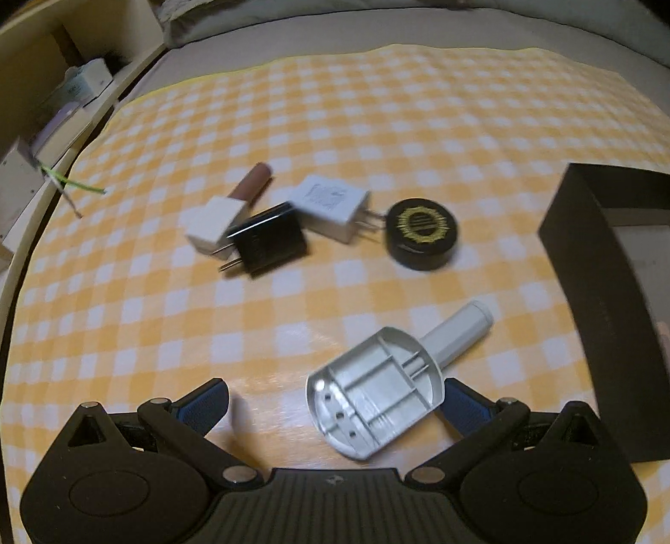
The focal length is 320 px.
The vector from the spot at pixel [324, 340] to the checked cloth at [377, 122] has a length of 22.4 centimeters.
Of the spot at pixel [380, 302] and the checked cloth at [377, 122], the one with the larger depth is the checked cloth at [377, 122].
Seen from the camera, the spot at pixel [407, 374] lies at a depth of 13.2 centimeters.
